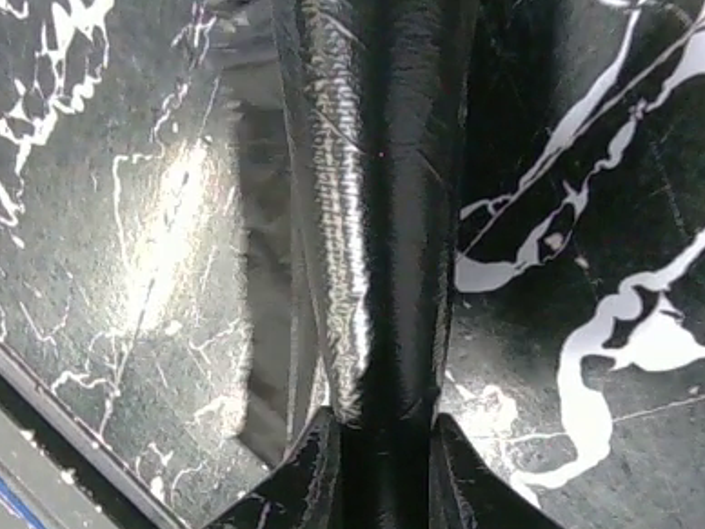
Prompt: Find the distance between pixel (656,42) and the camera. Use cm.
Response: Roughly 12.5 cm.

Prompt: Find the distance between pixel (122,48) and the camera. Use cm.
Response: Roughly 20.2 cm.

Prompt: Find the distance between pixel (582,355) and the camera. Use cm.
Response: Roughly 15.5 cm.

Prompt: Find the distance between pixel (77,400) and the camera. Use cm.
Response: Roughly 29.4 cm.

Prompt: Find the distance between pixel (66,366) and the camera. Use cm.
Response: Roughly 28.7 cm.

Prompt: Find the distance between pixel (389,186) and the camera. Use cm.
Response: Roughly 10.6 cm.

